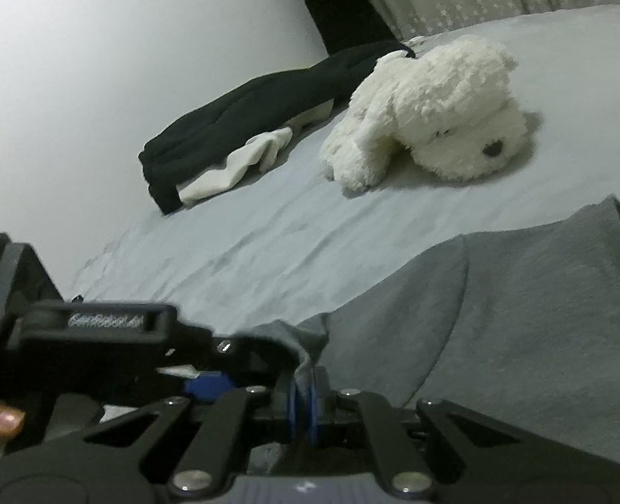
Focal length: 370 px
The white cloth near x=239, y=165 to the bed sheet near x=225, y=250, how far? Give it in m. 0.305
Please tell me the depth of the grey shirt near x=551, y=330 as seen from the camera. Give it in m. 0.128
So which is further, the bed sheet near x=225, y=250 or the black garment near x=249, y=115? black garment
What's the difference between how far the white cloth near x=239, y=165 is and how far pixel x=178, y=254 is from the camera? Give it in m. 0.186
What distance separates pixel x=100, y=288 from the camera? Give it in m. 0.550
